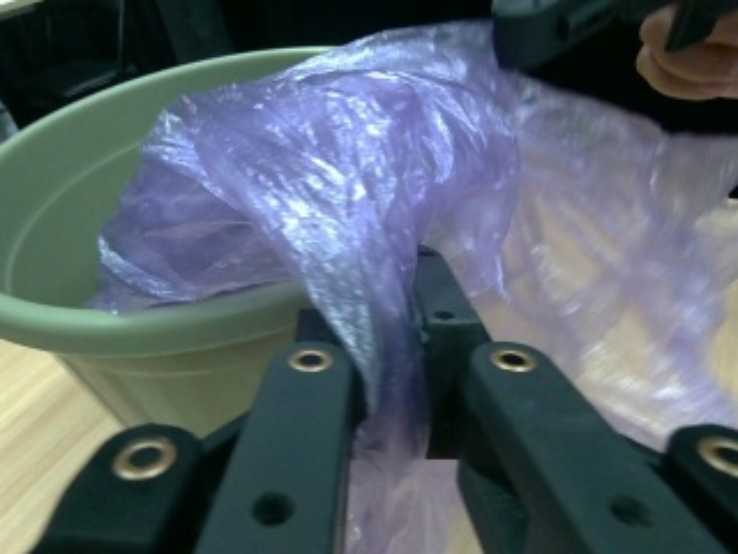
**Question:** Of the two, the surface at (77, 63) and the bowl located at (26, 243), which one is farther back?
**Answer:** the surface at (77, 63)

**Question:** How far apart are the bowl located at (26, 243) and the surface at (77, 63) in real space, point to point? No need to be exact.
**Answer:** 205 cm

**Question:** the depth at the surface at (425, 365)? No need to be exact.
**Answer:** 8 cm

**Question:** distance the surface at (162, 335) and the surface at (469, 451)
No need to be exact.
**Answer:** 7 cm

